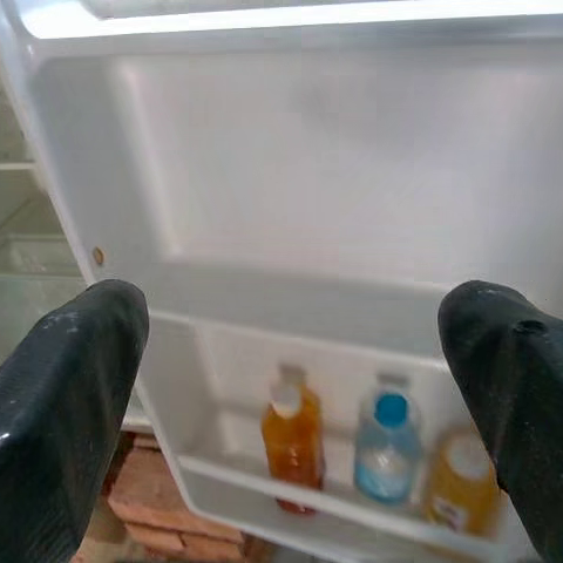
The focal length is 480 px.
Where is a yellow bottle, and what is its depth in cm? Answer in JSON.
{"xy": [463, 483], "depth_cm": 42.5}
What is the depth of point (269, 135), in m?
0.31
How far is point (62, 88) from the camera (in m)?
0.29
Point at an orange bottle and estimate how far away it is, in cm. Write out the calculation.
Position in the image: (293, 440)
Endpoints: (263, 435), (320, 435)
Size in pixels = 320 − 263 = 57 px
Real size ≈ 6.0 cm
Distance from the camera = focal length × real size / size in pixels = 480 × 6.0 / 57 = 50.5 cm
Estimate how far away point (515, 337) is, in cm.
7.5
